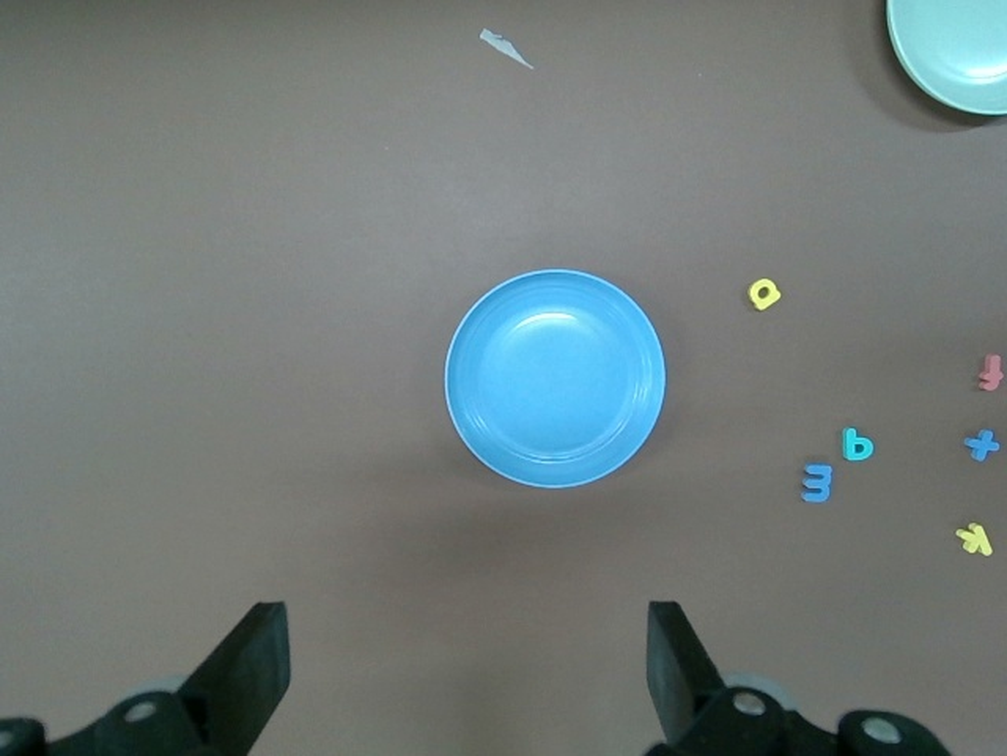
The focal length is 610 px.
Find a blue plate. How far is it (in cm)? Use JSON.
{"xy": [554, 378], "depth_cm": 56.6}
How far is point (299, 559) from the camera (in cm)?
59.2
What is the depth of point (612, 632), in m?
0.603
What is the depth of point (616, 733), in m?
0.616
